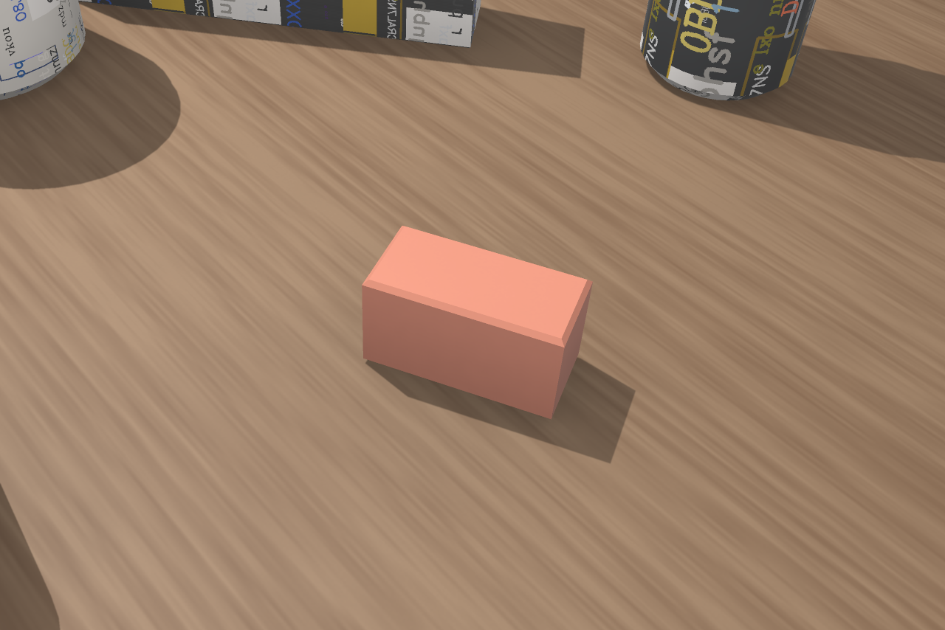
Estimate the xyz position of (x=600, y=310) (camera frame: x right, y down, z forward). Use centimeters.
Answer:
(3.9, -0.1, 31.2)

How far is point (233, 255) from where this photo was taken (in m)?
0.320

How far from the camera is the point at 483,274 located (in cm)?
27.5

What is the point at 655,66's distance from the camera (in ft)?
1.317

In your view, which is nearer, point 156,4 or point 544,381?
point 544,381

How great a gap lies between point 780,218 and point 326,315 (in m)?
0.159

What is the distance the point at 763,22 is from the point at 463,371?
186 millimetres

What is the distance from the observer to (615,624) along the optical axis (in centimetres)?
23.8

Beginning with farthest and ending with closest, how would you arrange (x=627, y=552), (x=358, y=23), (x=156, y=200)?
(x=358, y=23)
(x=156, y=200)
(x=627, y=552)

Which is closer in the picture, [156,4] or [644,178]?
[644,178]

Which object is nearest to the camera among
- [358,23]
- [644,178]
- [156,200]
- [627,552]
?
[627,552]

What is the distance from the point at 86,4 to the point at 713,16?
25.1 cm

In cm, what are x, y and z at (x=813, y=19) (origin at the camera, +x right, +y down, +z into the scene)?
(15.0, -13.0, 45.2)

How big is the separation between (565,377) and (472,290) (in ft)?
0.123

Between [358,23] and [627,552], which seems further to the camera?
[358,23]

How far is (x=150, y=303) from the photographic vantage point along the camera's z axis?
303mm

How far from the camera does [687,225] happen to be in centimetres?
34.4

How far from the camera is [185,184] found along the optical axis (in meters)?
0.343

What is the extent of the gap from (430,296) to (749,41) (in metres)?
0.183

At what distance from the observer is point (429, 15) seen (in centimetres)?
40.7

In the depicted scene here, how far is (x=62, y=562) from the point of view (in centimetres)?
24.1

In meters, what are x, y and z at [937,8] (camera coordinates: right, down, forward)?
(0.211, -0.139, 0.467)

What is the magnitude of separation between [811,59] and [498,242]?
183 mm
